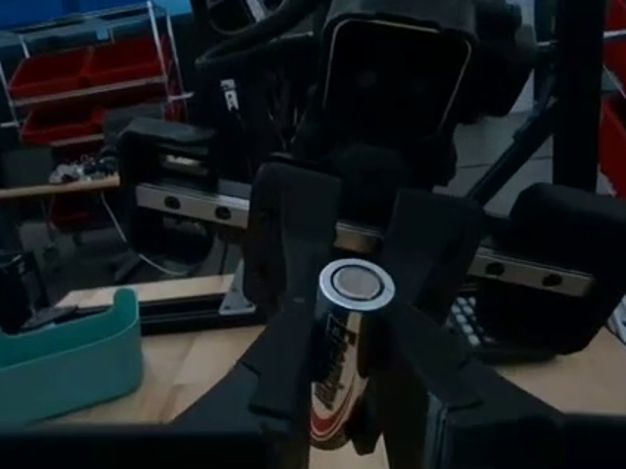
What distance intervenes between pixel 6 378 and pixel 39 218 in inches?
137.97

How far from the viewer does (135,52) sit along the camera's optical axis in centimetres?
328.2

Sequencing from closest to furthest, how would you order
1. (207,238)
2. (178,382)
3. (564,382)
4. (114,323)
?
(207,238) → (564,382) → (178,382) → (114,323)

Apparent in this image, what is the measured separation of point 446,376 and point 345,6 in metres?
0.128

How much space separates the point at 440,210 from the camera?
0.505ft

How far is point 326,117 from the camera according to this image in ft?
0.585

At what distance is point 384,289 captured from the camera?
0.094 metres

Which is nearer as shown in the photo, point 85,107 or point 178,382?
point 178,382

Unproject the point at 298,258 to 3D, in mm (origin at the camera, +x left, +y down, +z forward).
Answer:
(5, 7, 146)

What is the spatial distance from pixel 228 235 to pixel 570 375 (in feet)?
1.348

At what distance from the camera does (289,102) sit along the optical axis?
0.271 meters

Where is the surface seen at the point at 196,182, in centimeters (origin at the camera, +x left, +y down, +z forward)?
(4.6, -2.0, 18.4)

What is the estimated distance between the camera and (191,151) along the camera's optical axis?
177 mm

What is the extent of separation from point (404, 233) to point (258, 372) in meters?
0.094

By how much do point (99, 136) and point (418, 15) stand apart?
331.7cm

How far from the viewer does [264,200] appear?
0.522 feet

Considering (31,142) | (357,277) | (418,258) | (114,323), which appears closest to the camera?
(357,277)

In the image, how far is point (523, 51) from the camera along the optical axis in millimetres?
173

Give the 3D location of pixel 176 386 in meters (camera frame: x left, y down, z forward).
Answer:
(0.151, 0.169, 0.519)

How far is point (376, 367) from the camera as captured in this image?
9.0 centimetres

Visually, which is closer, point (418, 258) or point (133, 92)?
point (418, 258)

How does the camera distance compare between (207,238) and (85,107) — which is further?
(85,107)

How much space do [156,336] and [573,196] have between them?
57.0cm
